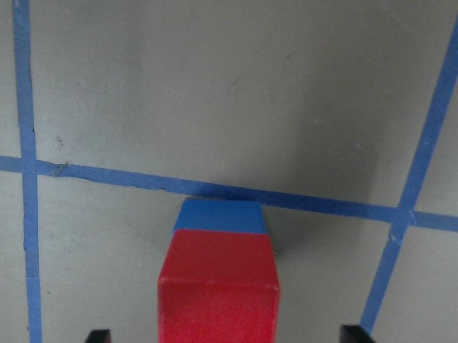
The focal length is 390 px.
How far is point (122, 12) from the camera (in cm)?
21.1
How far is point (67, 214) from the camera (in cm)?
25.6
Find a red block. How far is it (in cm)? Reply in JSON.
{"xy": [218, 281], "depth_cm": 15.4}
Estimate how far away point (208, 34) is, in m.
0.210
